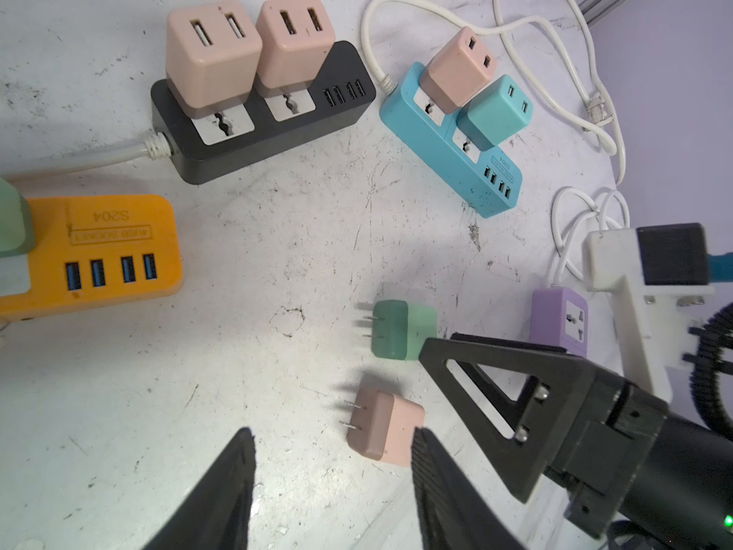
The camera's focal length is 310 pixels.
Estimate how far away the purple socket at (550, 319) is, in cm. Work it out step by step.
True size ≈ 6.2 cm
Endpoints: (530, 318), (589, 323)
Size in pixels = √((589 - 530)² + (323 - 318)²) = 59 px
Distance = focal length · true size / size in pixels = 310 · 6.2 / 59 = 32.6 cm
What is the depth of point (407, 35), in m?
0.325
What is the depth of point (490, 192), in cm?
30.2
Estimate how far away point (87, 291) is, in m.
0.148
